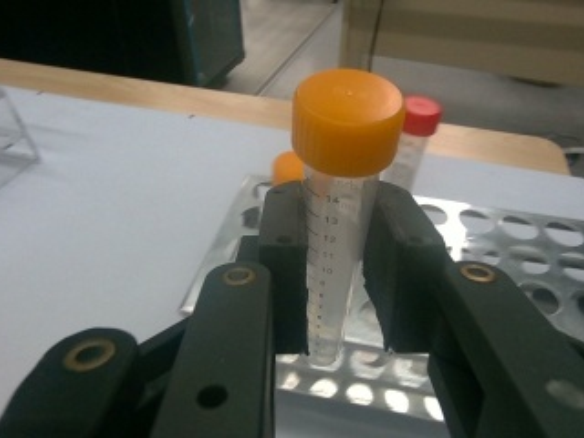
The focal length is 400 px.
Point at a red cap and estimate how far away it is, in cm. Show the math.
Pixel: (424, 108)
Opposite edges: (421, 136), (424, 97)
Size in pixels = √((424 − 421)² + (136 − 97)²) = 39 px
True size ≈ 1.9 cm
Distance = focal length × true size ÷ size in pixels = 400 × 1.9 ÷ 39 = 19.5 cm
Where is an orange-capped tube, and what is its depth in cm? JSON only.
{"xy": [347, 101], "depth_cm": 6.6}
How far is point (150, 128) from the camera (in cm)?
41.6
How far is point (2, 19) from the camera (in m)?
1.101
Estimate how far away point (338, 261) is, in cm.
8.8
